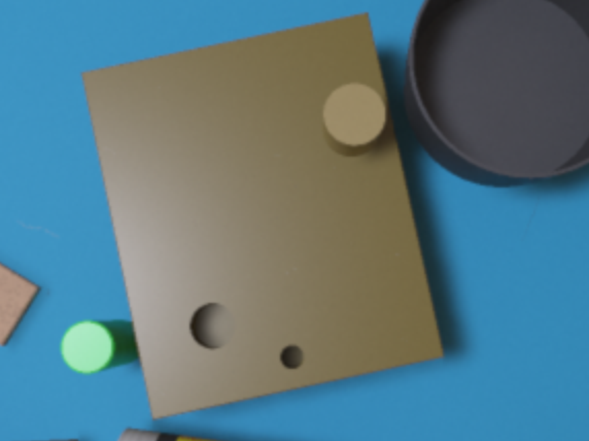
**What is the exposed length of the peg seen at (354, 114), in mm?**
23

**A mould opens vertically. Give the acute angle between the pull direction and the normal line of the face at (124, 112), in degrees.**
0

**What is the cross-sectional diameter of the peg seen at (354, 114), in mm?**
24

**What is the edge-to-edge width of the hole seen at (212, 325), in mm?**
19

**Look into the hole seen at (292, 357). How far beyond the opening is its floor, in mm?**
18

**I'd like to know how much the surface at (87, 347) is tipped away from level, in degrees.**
0

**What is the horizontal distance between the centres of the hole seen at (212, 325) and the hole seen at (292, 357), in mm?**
35

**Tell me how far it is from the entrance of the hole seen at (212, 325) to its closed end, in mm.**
16

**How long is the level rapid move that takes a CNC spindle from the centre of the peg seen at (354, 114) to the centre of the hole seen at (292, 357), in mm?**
98

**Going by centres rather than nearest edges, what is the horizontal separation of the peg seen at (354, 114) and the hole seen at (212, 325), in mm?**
100

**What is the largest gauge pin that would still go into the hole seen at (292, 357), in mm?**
10

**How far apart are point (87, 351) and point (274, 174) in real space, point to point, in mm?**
104

